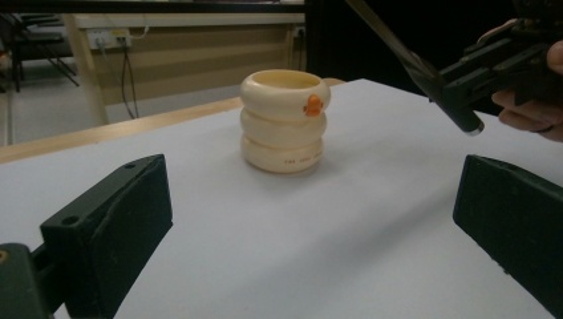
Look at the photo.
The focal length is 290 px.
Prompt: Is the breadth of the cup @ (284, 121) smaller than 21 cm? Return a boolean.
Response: True

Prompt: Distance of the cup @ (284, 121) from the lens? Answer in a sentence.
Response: In camera coordinates, the cup @ (284, 121) has a depth of 0.30 m.

